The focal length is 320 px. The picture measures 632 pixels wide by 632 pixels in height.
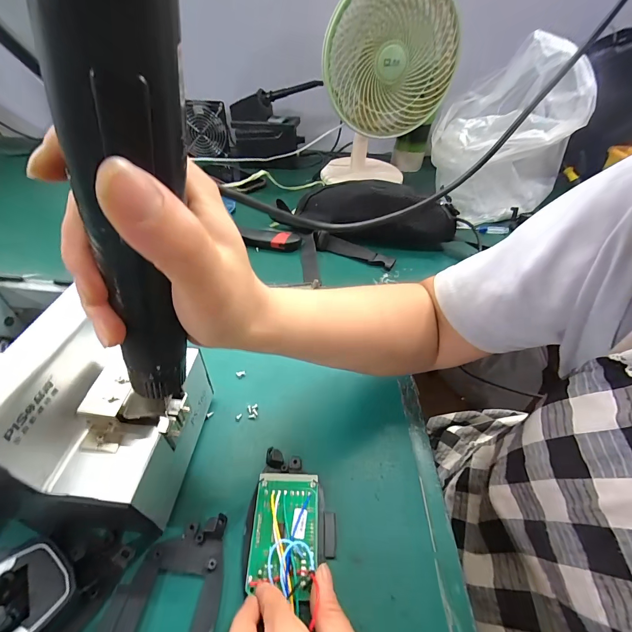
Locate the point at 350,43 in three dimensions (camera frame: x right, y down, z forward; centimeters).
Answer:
(5.8, -46.0, 54.1)

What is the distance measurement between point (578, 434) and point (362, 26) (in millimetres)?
642

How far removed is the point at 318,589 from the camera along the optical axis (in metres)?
0.218

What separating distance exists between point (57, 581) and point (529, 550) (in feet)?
1.220

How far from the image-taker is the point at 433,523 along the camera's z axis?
0.265 m

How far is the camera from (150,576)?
229mm

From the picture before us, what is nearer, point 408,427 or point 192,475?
point 192,475

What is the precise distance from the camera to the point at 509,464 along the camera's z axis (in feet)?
0.997

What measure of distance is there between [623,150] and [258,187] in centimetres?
80.3

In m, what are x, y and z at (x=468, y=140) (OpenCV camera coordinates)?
(0.270, -0.311, 0.568)

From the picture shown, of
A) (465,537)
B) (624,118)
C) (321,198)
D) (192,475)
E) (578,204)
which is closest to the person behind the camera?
(578,204)

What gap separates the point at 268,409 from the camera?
0.330 metres

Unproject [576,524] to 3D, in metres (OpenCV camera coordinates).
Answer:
(0.188, 0.150, 0.231)

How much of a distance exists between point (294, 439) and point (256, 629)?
13.8cm

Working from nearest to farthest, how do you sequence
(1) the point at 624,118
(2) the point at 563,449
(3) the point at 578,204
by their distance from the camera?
(3) the point at 578,204 < (2) the point at 563,449 < (1) the point at 624,118

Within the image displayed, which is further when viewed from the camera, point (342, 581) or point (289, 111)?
point (289, 111)

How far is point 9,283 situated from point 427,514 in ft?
1.229

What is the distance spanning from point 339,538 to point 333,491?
0.112 feet

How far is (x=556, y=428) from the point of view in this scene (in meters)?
0.252

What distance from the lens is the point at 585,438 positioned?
0.227 meters

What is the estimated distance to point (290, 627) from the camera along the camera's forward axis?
184 millimetres

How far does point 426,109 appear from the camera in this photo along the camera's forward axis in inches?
23.37

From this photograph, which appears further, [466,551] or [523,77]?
[523,77]
